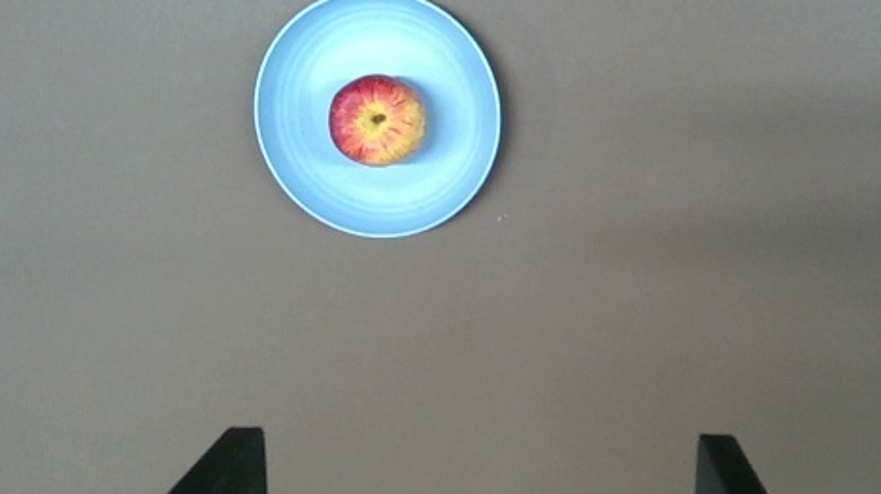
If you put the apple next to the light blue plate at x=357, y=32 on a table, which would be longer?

The light blue plate

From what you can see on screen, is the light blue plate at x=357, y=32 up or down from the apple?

Up

